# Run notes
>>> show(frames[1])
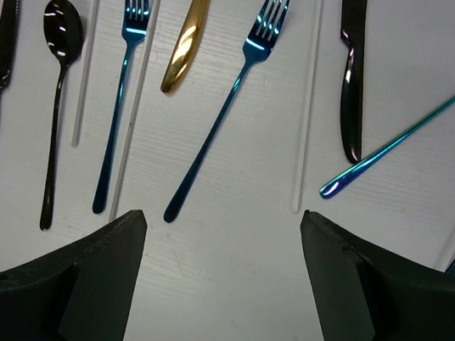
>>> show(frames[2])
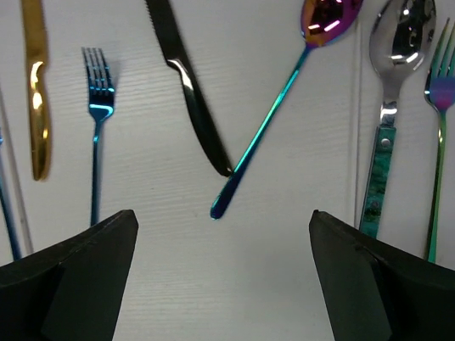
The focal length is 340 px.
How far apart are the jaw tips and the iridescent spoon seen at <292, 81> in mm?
151 mm
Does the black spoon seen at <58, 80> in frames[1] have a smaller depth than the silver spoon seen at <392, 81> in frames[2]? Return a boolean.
false
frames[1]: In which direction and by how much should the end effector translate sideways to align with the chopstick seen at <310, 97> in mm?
right by 72 mm
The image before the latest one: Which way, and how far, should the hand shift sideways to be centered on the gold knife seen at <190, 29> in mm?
left by 28 mm
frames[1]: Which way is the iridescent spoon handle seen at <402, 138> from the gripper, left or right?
right
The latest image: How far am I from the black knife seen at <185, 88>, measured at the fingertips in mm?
151 mm
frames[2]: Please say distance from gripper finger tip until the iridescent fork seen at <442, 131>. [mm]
195 mm
